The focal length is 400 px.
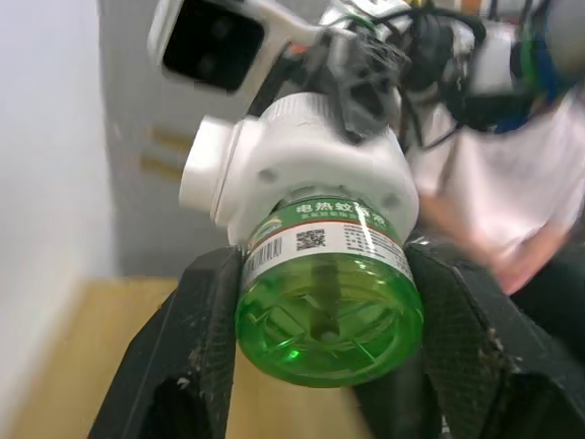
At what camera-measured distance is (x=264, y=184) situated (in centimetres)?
10.7

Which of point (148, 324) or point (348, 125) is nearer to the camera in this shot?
point (148, 324)

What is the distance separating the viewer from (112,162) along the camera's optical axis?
2.010ft

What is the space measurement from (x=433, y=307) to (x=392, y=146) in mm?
52

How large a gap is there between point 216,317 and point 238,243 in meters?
0.05

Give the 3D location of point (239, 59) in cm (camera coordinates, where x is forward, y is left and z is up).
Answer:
(19.6, 2.6, 7.9)

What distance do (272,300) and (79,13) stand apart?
1.824 ft

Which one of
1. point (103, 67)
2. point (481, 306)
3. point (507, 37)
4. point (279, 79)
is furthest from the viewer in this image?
point (103, 67)

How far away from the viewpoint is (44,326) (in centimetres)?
38.2

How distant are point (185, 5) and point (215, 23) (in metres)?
0.01

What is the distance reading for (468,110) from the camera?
0.30 metres

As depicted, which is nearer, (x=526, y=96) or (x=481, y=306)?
(x=481, y=306)

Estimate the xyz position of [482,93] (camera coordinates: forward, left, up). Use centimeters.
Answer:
(29.4, -14.0, 9.3)

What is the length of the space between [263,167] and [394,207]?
3.9 centimetres

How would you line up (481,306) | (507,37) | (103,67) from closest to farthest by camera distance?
(481,306), (507,37), (103,67)

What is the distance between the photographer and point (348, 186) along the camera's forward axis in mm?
108

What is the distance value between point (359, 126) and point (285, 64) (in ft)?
0.30

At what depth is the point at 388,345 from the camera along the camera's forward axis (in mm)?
85

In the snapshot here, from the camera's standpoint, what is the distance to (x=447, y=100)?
309 mm

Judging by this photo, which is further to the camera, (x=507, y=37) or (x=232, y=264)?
(x=507, y=37)

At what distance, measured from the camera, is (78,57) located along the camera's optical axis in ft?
1.59

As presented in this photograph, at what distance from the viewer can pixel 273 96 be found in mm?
188

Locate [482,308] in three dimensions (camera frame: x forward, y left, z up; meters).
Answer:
(0.066, -0.031, -0.015)
